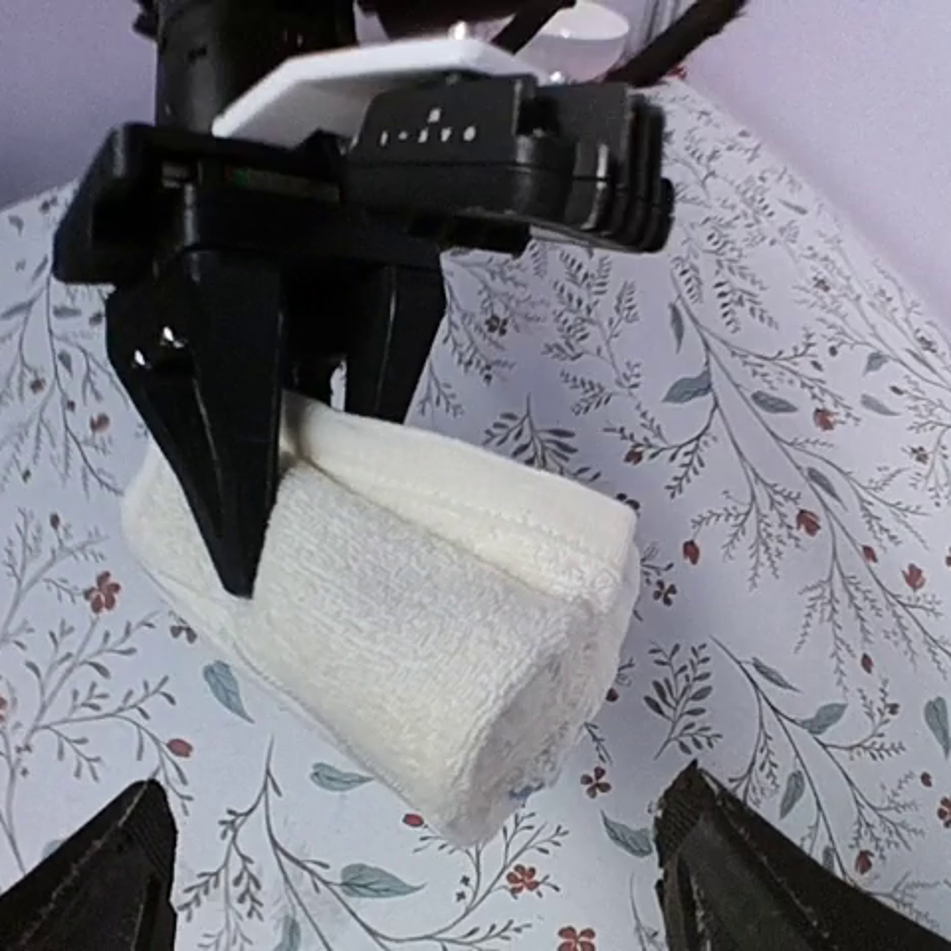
Work out how far the gripper fingertips are from the cream towel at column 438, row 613. Measure in inches.
Answer:
Estimated at 1.4 inches.
